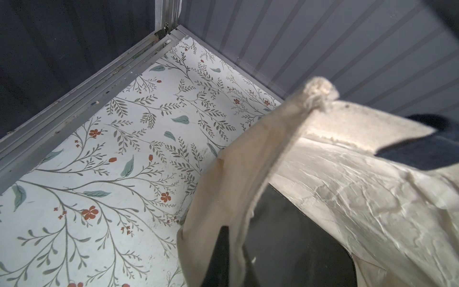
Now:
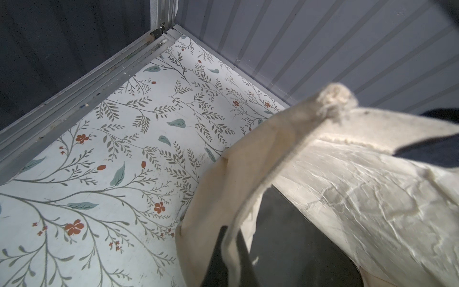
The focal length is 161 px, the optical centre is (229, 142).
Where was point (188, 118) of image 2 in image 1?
[192, 115]
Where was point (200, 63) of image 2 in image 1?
[202, 63]
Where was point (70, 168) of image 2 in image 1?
[85, 160]
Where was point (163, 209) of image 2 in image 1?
[169, 198]
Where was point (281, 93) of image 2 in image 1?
[281, 91]
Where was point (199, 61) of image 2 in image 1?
[202, 60]
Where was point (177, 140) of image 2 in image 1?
[182, 135]
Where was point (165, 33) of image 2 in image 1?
[169, 33]
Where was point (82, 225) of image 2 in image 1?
[96, 211]
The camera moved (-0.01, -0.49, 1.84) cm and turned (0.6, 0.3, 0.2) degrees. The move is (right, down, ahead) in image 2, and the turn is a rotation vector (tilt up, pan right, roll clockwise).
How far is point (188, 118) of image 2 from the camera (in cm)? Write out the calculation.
Match in image 1: (192, 115)
Lens distortion: small
Corrected for the turn = (192, 115) rotated by (-0.6, -0.3, -0.2) degrees = (191, 117)
Disparity in x = 191 - 188 = 3 px, too small to triangulate
Depth ≈ 30.5 cm
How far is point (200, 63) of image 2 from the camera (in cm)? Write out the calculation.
Match in image 1: (202, 63)
Lens distortion: small, but non-square pixels can throw off triangulation
Depth ≈ 37.6 cm
